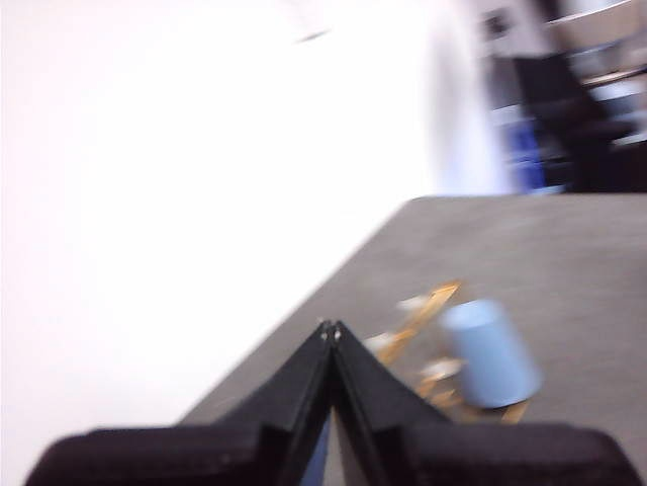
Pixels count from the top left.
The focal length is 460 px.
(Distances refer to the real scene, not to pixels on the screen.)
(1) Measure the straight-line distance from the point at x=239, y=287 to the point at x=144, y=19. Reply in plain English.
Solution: It's about 0.484 meters.
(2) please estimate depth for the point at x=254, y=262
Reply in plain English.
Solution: It's about 0.914 meters away.
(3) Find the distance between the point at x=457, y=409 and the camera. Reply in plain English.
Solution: I'd estimate 0.622 meters.
